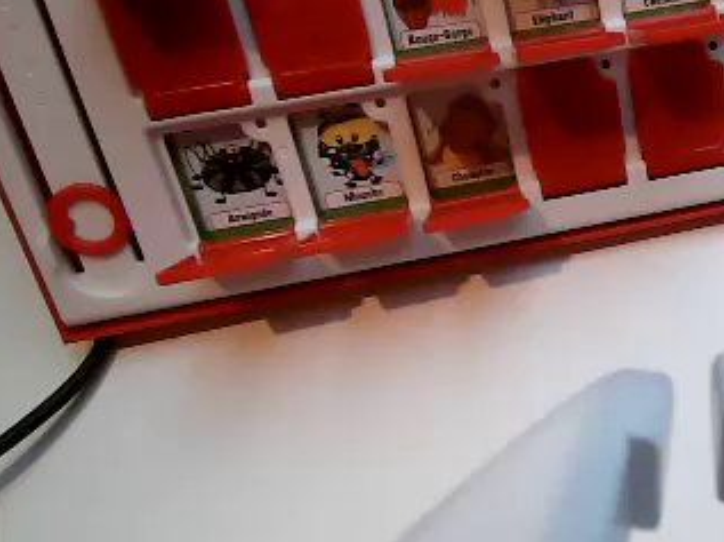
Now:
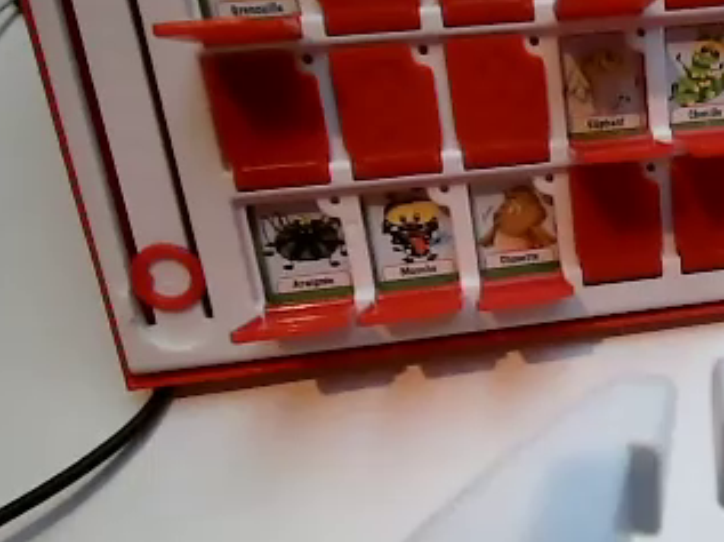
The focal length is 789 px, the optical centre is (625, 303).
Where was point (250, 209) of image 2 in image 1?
[169, 139]
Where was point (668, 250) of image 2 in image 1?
[631, 155]
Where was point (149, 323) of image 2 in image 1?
[77, 271]
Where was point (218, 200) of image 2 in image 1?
[130, 130]
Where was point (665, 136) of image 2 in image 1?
[619, 27]
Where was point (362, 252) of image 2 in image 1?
[297, 179]
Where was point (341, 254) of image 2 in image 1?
[276, 183]
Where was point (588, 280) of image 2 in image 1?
[547, 193]
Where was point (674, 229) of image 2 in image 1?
[637, 131]
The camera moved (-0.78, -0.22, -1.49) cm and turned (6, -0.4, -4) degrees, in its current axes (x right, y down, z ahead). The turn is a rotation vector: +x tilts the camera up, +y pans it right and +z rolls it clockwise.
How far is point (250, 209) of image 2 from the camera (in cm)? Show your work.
In image 1: (169, 139)
Lens distortion: small
Corrected for the turn = (169, 139) rotated by (-6, 0.4, 4) degrees = (194, 194)
Parallax in x = 194 - 250 = -56 px
Pixels from centre = 194 - 625 = -431 px
Depth = (focal length × move right - pixels from centre × move ahead) / parallax = (789 × (-0.78) - (-431) × (-1.49)) / (-56) = (-615.42 - 642.19) / (-56) = -1257.61 / (-56) = 22.5 cm
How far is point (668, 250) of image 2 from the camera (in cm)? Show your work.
In image 1: (631, 155)
Lens distortion: small
Corrected for the turn = (631, 155) rotated by (-6, 0.4, 4) degrees = (644, 240)
Parallax in x = 644 - 668 = -24 px
Pixels from centre = 644 - 625 = 19 px
Depth = (focal length × move right - pixels from centre × move ahead) / parallax = (789 × (-0.78) - 19 × (-1.49)) / (-24) = (-615.42 - (-28.31)) / (-24) = -587.11 / (-24) = 24.5 cm
